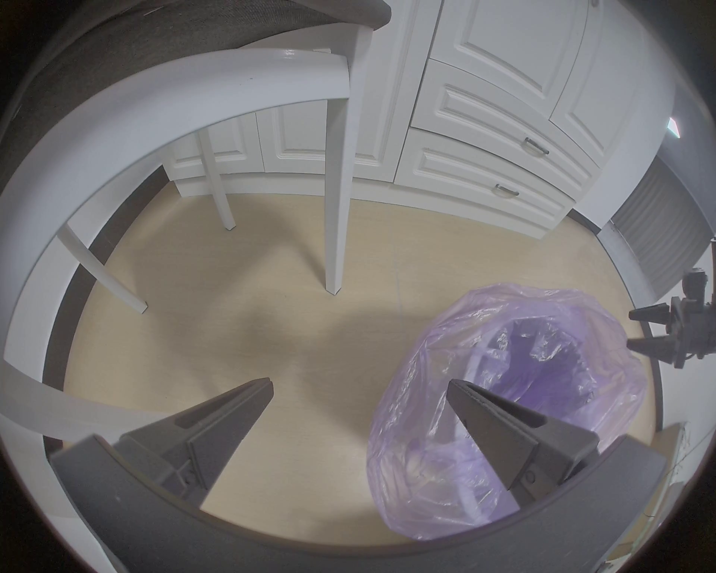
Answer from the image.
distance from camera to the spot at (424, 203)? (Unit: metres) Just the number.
0.619

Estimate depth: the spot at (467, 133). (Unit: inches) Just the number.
15.4

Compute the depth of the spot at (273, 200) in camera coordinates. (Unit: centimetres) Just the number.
57.4

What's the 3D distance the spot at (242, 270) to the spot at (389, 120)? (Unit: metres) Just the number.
0.525

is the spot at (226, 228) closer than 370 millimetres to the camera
no

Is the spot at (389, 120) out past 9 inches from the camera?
yes

